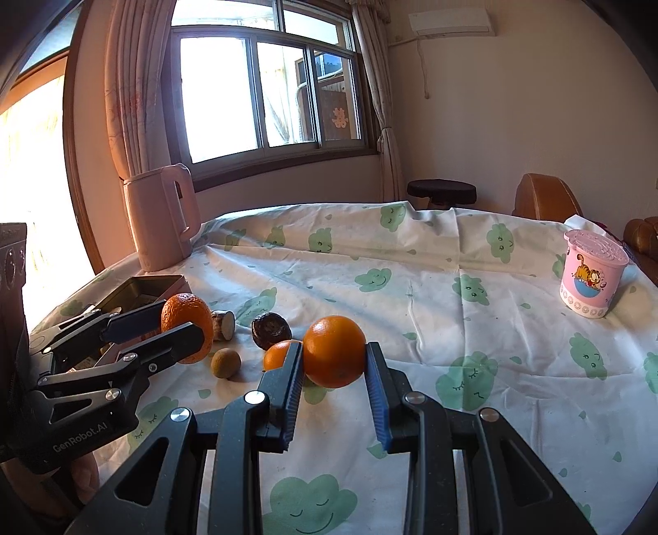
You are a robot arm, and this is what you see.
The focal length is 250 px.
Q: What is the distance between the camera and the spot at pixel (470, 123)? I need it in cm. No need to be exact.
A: 168
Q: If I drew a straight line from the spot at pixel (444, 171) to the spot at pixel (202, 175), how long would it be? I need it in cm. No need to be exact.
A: 207
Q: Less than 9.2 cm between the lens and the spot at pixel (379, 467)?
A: No.
